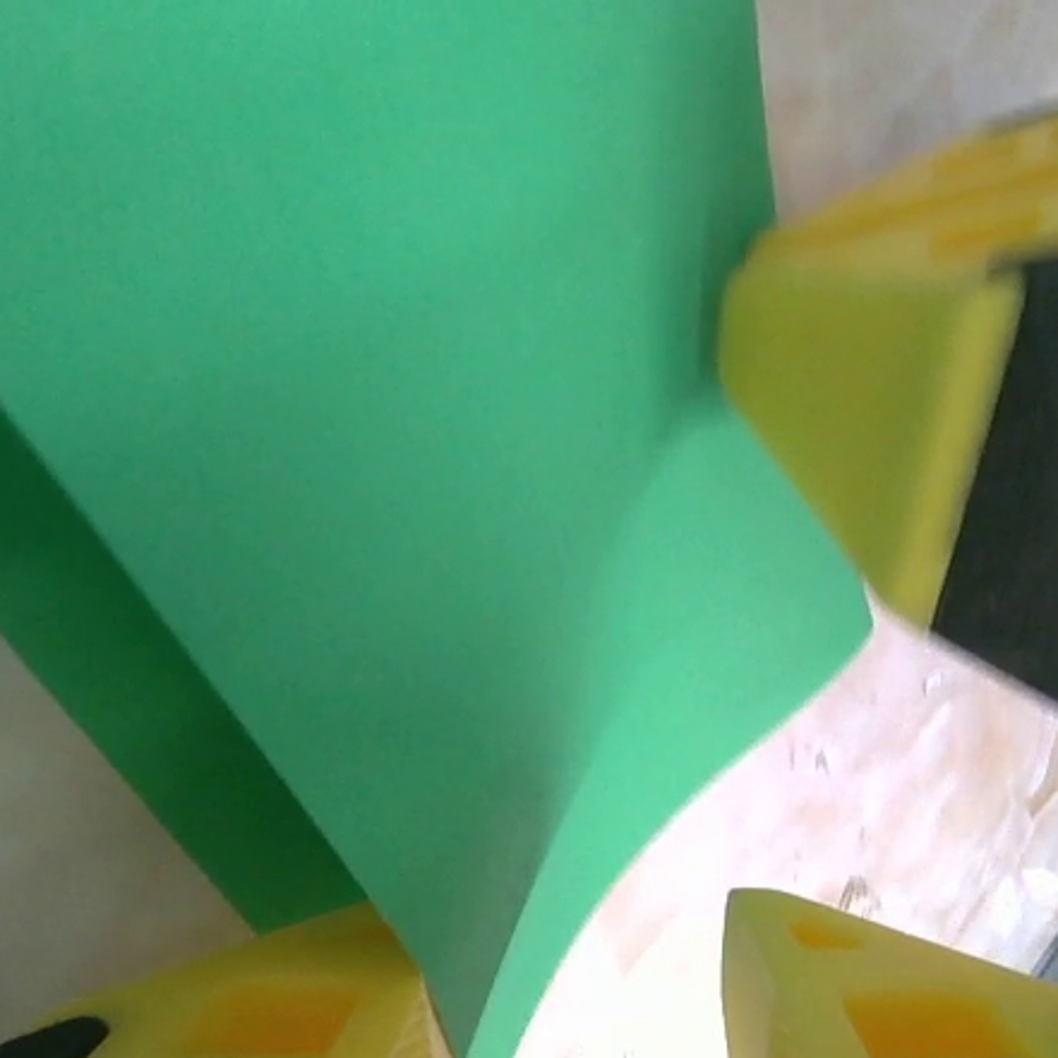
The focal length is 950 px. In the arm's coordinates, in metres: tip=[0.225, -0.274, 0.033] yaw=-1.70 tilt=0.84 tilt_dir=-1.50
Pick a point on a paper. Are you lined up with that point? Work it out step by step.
Paper: at (325, 411)
Spot straight below the gripper: (484, 855)
Gap right in the image ≈ -0.015 m
Gap up in the image ≈ 0.051 m
Image right, in the arm's axes = (cos(yaw), sin(yaw)) = (cos(-1.70), sin(-1.70)) = (-0.129, -0.992)
Image up, in the arm's axes = (-sin(yaw), cos(yaw)) = (0.992, -0.129)
Move = gap right × image right + gap up × image up = -0.015 × (-0.129, -0.992) + 0.051 × (0.992, -0.129) = (0.053, 0.008) m
New position = tip + move = (0.225, -0.274) + (0.053, 0.008) = (0.278, -0.266) m
Distance to move = √(0.053² + 0.008²) = 0.054 m
Lined up (within 0.02 m)? 0.054 ≥ 0.02, so no
